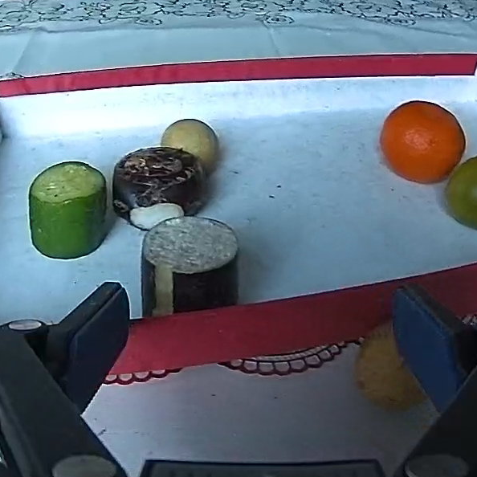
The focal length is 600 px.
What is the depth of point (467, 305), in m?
0.209
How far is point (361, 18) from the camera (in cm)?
55.5
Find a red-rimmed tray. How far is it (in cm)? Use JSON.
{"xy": [349, 319], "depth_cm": 19.3}
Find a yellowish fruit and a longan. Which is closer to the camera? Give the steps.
Yellowish fruit: at (381, 375), depth ~ 17.0 cm
Longan: at (190, 142), depth ~ 28.6 cm
Depths: 17.0 < 28.6
Answer: yellowish fruit
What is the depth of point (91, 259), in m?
0.237
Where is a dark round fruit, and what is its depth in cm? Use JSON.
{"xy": [162, 182], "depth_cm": 25.0}
